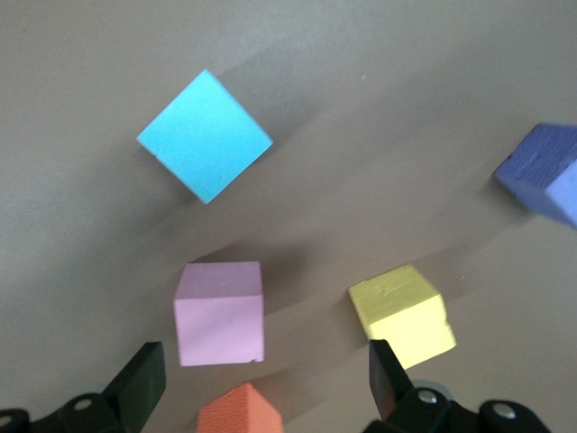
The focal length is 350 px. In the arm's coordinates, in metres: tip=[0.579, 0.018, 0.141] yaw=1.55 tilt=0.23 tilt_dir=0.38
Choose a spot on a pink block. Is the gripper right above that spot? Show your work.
Pink block: pixel (219, 313)
Spot straight below the gripper: (260, 233)
Offset right in the picture ≈ -0.032 m
Offset up in the picture ≈ -0.039 m
Picture right, in the arm's axes = (cos(yaw), sin(yaw)) = (cos(1.55), sin(1.55)) = (0.021, 1.000)
Picture up, in the arm's axes = (-sin(yaw), cos(yaw)) = (-1.000, 0.021)
Move = offset right · picture right + offset up · picture up = -0.032 · (0.021, 1.000) + (-0.039) · (-1.000, 0.021) = (0.038, -0.033) m
Goal = tip + move = (0.579, 0.018) + (0.038, -0.033) = (0.617, -0.015) m
Distance to move = √(0.038² + (-0.033)²) = 0.050 m
Lined up (within 0.02 m)? 0.050 ≥ 0.02, so no
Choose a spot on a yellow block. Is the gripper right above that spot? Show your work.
Yellow block: pixel (399, 307)
Spot straight below the gripper: (260, 233)
Offset right in the picture ≈ 0.110 m
Offset up in the picture ≈ -0.051 m
Picture right, in the arm's axes = (cos(yaw), sin(yaw)) = (cos(1.55), sin(1.55)) = (0.021, 1.000)
Picture up, in the arm's axes = (-sin(yaw), cos(yaw)) = (-1.000, 0.021)
Move = offset right · picture right + offset up · picture up = 0.110 · (0.021, 1.000) + (-0.051) · (-1.000, 0.021) = (0.053, 0.109) m
Goal = tip + move = (0.579, 0.018) + (0.053, 0.109) = (0.632, 0.127) m
Distance to move = √(0.053² + 0.109²) = 0.121 m
Lined up (within 0.02 m)? 0.121 ≥ 0.02, so no
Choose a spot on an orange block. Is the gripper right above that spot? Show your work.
Orange block: pixel (241, 410)
Spot straight below the gripper: (260, 233)
Offset right in the picture ≈ -0.025 m
Offset up in the picture ≈ -0.164 m
Picture right, in the arm's axes = (cos(yaw), sin(yaw)) = (cos(1.55), sin(1.55)) = (0.021, 1.000)
Picture up, in the arm's axes = (-sin(yaw), cos(yaw)) = (-1.000, 0.021)
Move = offset right · picture right + offset up · picture up = -0.025 · (0.021, 1.000) + (-0.164) · (-1.000, 0.021) = (0.163, -0.028) m
Goal = tip + move = (0.579, 0.018) + (0.163, -0.028) = (0.742, -0.010) m
Distance to move = √(0.163² + (-0.028)²) = 0.165 m
Lined up (within 0.02 m)? 0.165 ≥ 0.02, so no
